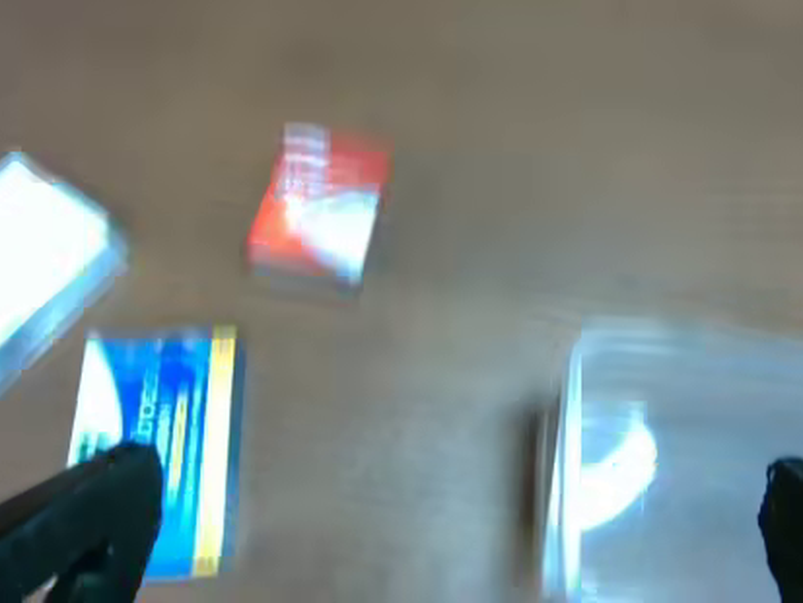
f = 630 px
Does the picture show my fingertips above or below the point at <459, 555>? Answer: above
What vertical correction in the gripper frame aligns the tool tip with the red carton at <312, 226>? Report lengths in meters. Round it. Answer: down by 0.08 m
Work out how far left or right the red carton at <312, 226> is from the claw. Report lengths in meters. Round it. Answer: left by 0.09 m
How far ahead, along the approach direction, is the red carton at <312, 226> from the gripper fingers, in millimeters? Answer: 275 mm
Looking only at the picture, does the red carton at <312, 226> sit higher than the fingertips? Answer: yes
